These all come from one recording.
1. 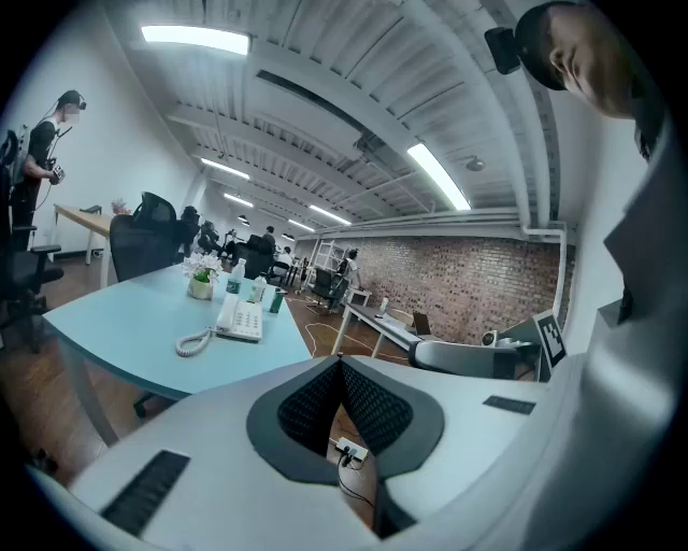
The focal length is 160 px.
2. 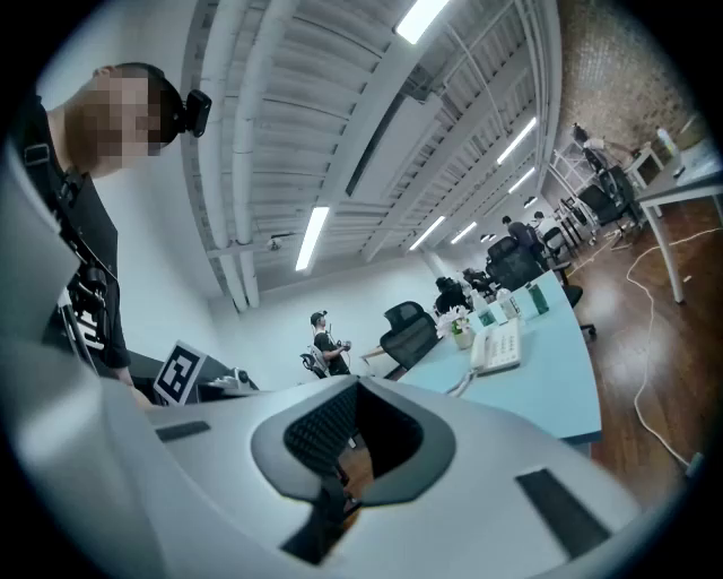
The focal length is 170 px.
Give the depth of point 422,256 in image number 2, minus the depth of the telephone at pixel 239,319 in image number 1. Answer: 4.39 meters.
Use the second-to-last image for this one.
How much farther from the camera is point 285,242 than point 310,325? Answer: 2.84 meters.
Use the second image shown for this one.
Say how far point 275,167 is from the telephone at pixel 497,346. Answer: 2.35 meters.
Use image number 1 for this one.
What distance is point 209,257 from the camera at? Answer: 0.60 meters.
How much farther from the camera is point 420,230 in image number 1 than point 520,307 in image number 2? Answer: 2.51 meters.
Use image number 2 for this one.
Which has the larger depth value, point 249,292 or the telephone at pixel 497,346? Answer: Point 249,292.
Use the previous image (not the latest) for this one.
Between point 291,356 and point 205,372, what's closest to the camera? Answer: Point 205,372.
